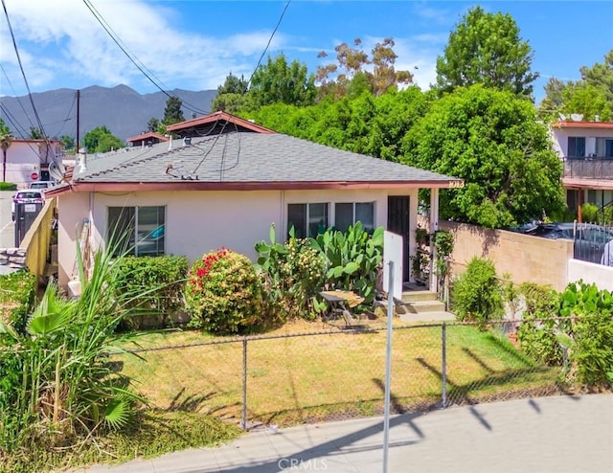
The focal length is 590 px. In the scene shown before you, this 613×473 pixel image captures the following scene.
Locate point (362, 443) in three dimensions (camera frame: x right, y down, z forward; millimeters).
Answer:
(641, 2373, 6699)

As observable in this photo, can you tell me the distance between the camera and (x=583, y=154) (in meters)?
27.6

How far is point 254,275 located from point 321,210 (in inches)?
116

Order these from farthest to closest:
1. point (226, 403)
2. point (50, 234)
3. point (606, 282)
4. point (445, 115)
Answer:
1. point (50, 234)
2. point (445, 115)
3. point (606, 282)
4. point (226, 403)

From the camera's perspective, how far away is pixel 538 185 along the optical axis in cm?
1501

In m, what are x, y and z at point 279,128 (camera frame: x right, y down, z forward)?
(-1.58, -6.23, 33.88)

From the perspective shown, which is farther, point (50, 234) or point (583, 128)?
point (583, 128)

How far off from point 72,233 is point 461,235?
983 centimetres

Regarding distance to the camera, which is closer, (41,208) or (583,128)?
(41,208)

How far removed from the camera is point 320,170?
1364cm

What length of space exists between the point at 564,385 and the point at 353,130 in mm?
16029

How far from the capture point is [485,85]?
38.6 meters

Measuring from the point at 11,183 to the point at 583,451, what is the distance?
173 feet

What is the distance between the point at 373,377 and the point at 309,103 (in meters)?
43.4

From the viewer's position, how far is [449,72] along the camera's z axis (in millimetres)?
40219

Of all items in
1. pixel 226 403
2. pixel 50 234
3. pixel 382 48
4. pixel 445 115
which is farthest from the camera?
pixel 382 48

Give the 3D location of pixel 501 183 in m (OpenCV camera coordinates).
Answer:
(5.16, -1.41, 15.50)

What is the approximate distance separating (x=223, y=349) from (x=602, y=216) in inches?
792

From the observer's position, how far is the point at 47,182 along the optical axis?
41.2 meters

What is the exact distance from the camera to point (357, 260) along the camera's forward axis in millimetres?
12258

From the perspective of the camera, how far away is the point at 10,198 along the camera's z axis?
132 feet

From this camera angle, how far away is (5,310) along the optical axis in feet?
26.3

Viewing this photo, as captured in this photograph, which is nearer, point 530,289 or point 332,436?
point 332,436
